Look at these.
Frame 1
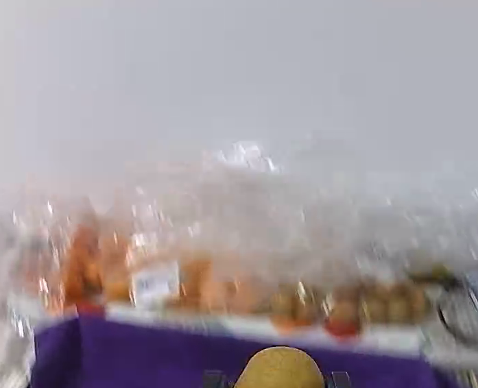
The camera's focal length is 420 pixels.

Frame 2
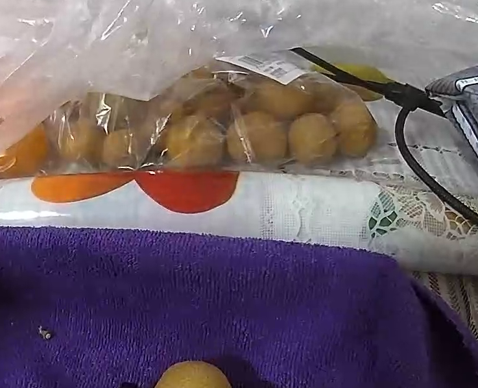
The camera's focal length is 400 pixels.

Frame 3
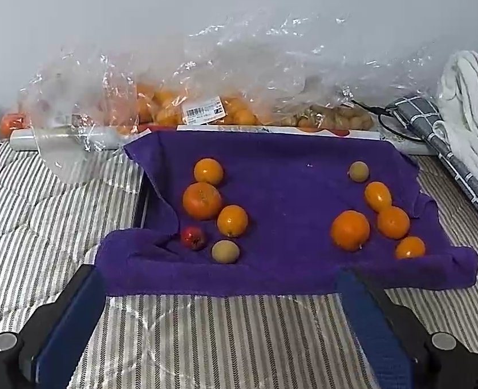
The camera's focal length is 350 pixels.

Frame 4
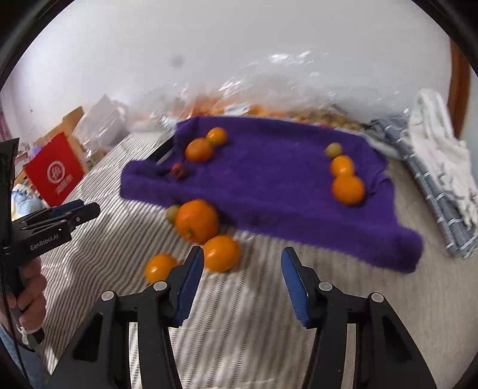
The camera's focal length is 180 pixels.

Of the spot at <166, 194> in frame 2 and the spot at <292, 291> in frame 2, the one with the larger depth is the spot at <166, 194> in frame 2.
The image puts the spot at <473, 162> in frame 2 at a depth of 173 millimeters.
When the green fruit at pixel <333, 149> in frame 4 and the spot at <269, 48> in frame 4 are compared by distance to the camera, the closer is the green fruit at pixel <333, 149> in frame 4.
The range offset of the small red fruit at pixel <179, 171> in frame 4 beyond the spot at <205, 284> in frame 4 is 86 millimeters.
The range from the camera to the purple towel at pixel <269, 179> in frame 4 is 234 millimeters.
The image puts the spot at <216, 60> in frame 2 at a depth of 170 millimeters.
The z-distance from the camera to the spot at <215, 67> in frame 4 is 382 millimeters.
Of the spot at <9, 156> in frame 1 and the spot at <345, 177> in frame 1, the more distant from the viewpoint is the spot at <9, 156> in frame 1.
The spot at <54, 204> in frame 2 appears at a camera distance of 134 millimeters.
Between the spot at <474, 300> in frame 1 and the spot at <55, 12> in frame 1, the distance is 531 millimeters.
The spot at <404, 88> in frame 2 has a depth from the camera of 198 millimeters.
